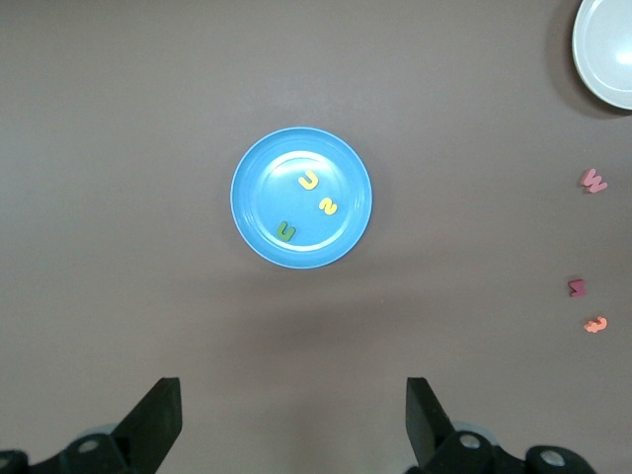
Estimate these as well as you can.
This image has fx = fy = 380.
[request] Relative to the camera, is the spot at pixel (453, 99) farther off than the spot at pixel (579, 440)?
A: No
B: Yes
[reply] A
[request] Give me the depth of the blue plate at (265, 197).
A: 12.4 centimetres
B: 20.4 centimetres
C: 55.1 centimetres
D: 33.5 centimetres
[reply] C
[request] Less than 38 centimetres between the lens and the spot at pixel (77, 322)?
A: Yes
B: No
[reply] B
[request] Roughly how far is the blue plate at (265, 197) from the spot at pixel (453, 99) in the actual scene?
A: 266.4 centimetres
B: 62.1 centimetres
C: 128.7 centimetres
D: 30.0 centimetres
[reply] D
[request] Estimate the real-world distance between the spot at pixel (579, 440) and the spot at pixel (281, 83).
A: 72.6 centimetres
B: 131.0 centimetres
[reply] A
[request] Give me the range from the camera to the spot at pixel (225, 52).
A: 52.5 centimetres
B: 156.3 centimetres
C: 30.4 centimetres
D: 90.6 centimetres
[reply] A
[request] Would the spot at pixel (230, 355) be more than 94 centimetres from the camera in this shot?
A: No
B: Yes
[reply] A
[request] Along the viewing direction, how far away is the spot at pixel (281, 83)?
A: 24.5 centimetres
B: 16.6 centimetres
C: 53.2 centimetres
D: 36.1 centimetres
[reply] C
